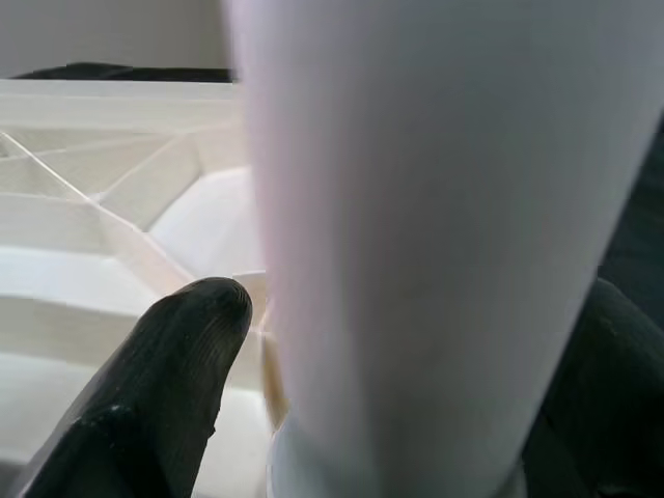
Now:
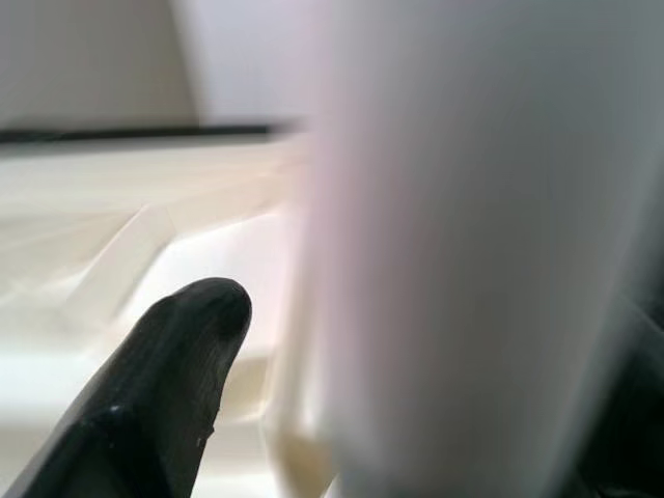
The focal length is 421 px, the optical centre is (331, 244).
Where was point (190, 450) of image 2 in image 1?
on the gripper
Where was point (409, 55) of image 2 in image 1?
out of view
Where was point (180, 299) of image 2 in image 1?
on the gripper
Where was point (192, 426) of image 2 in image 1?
on the gripper
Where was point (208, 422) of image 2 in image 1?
on the gripper
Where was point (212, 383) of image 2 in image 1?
on the gripper
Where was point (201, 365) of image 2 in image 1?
on the gripper
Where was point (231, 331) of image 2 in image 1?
on the gripper
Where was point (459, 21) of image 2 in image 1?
out of view
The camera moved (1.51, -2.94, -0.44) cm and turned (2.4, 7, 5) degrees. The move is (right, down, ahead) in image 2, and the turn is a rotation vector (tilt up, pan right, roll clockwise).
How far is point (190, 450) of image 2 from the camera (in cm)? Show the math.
Match in image 1: it moves with the camera, so can't triangulate
Depth by eye ≈ 6.5 cm
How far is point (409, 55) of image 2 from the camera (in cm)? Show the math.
Match in image 1: out of view, so can't triangulate
Depth by eye ≈ 7.6 cm
